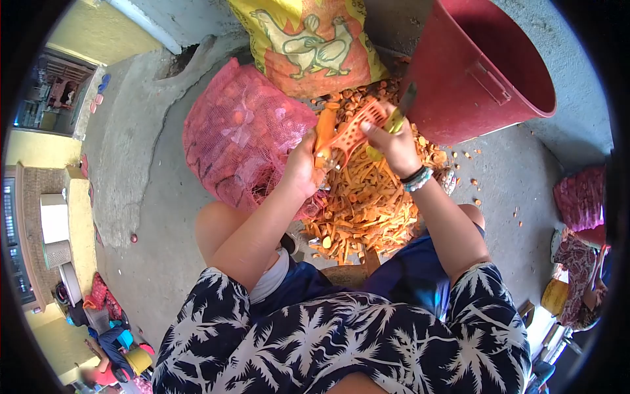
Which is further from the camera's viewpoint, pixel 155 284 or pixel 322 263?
pixel 155 284

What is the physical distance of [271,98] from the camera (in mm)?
612

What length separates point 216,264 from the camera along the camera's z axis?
0.29 meters

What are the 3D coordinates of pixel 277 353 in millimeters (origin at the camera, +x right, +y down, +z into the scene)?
(-31, 140, 143)

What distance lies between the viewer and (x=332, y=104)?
76.2 centimetres

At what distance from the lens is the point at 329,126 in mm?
312

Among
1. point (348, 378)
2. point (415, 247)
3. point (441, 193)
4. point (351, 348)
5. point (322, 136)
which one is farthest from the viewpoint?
point (415, 247)

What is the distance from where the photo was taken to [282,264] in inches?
15.14

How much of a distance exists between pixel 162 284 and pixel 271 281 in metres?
1.18

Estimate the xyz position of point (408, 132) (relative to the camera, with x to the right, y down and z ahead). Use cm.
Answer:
(13.9, -9.8, 25.8)

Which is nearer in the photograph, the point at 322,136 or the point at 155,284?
the point at 322,136

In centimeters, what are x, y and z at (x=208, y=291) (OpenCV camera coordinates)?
(-13.1, 11.6, 21.2)

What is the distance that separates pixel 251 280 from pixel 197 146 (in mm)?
542

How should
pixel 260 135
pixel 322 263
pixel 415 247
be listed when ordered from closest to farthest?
pixel 415 247
pixel 260 135
pixel 322 263

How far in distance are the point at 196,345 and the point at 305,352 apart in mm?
105

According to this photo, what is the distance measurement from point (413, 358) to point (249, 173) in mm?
672

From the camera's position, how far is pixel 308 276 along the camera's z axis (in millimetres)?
413

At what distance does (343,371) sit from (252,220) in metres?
0.24

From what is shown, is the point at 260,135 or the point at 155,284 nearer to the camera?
the point at 260,135

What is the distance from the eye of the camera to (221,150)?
61.9cm

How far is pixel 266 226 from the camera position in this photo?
289mm

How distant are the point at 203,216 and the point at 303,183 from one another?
19.9 cm

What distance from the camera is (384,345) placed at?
6.63 inches
